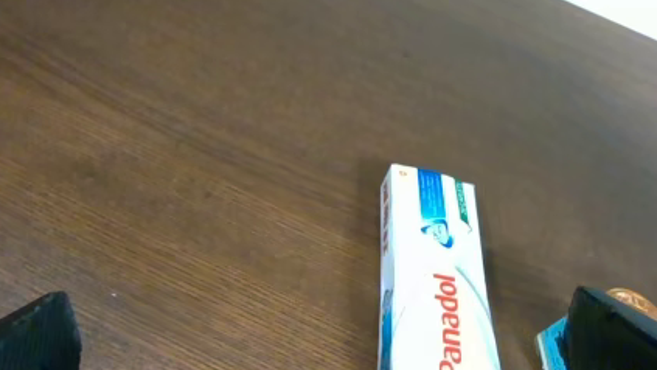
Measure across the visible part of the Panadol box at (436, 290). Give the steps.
Real size: about 5.0 cm
Opposite edges: (380, 289), (486, 292)
Apparent size = sqrt((486 - 380)^2 + (292 - 289)^2) = 106 px
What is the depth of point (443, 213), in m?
0.27
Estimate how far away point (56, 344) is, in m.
0.09
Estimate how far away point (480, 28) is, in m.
0.47
